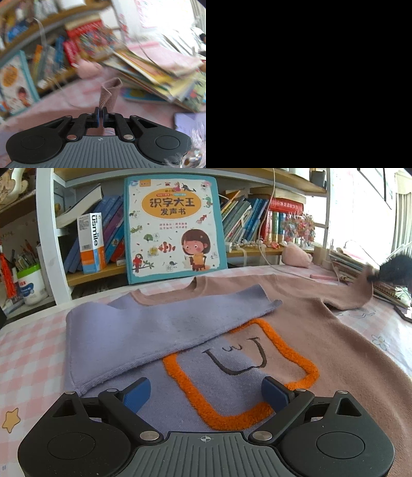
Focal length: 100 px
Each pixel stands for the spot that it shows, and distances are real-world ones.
1. Next, the distance between pixel [26, 101] and pixel [141, 77].
~0.488 meters
2. What's the distance from my viewpoint to pixel [160, 15]?
~0.752 meters
3. I need to know if pixel [26, 101] is closer than 0.66 meters to the camera. (yes/no)
yes
4. How far does the camera sit from pixel [83, 122]?
~0.076 meters
5. Distance, pixel [72, 40] to pixel [160, 15]?
~1.114 meters
6. What's the camera depth reading for pixel [72, 40]?
~0.455 meters
7. Could you check if pixel [44, 138] is closer to the camera than 0.025 meters? (yes/no)
no
